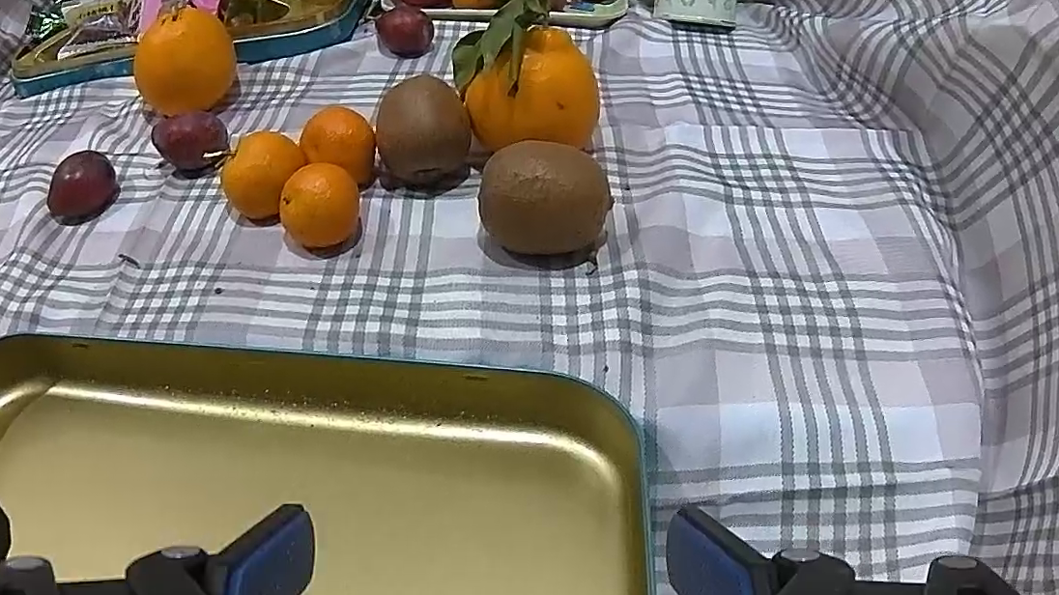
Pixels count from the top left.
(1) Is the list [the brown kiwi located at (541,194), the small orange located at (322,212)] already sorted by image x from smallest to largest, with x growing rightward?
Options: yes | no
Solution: no
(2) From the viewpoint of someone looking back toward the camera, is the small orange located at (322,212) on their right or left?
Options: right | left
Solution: right
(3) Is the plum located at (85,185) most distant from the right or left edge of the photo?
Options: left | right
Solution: right
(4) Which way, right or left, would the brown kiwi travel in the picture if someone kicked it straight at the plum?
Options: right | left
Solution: left
